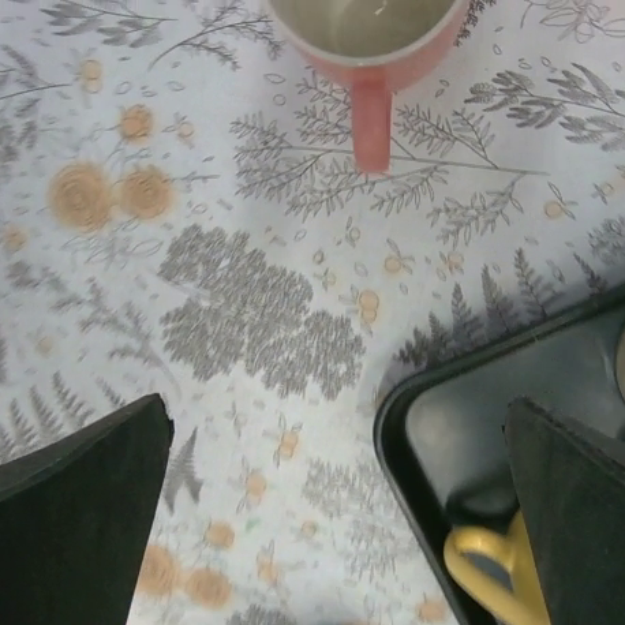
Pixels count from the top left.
remaining end effector advance to the black tray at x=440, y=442 in metres?
Answer:
0.087 m
Find: distance between gripper tips and the mug at x=519, y=607. (in metres)
Answer:
0.180 m
